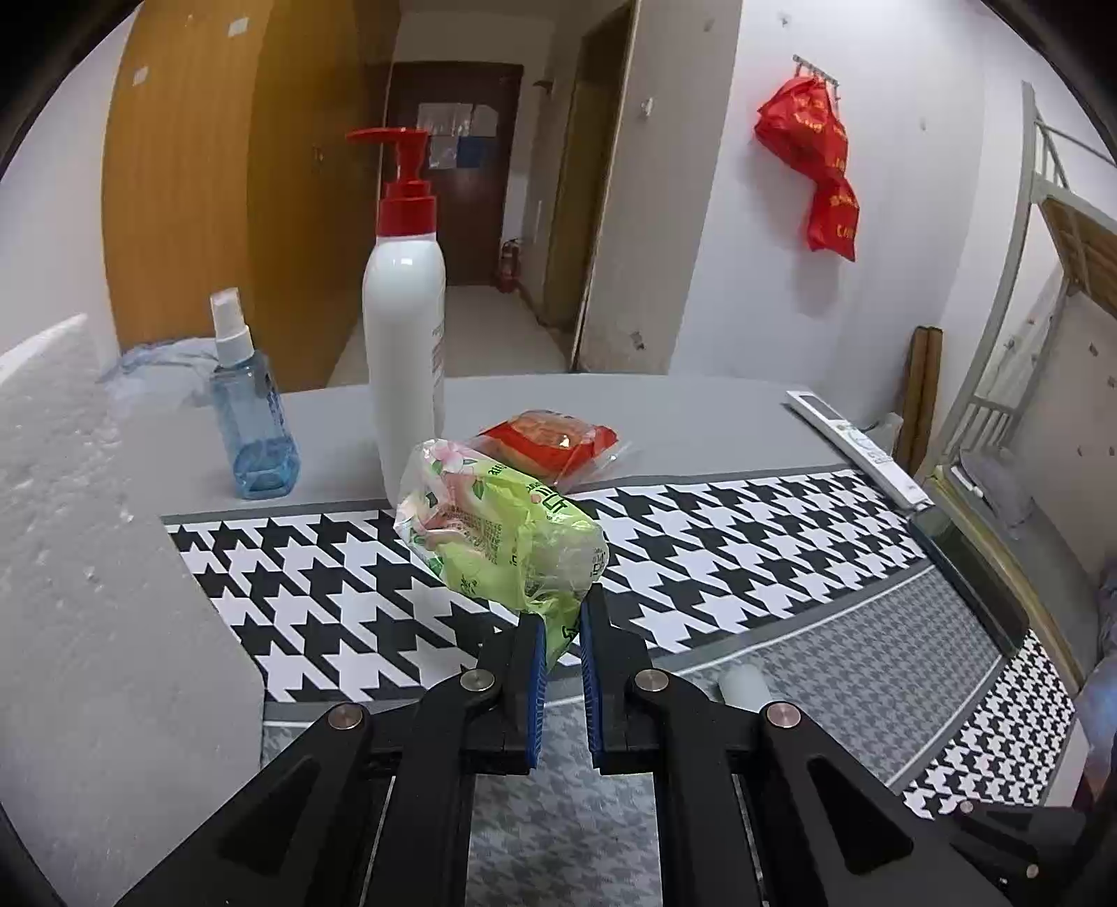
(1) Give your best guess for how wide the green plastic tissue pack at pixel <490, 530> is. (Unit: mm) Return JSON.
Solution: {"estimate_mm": 41}
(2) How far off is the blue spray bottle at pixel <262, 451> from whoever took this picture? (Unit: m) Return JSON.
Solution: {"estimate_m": 0.219}
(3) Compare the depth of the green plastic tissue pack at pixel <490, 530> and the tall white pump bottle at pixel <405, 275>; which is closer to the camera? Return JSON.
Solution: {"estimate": "green plastic tissue pack"}
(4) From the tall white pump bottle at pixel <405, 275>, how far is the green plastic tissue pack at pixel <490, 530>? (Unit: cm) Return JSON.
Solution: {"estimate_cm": 12.3}
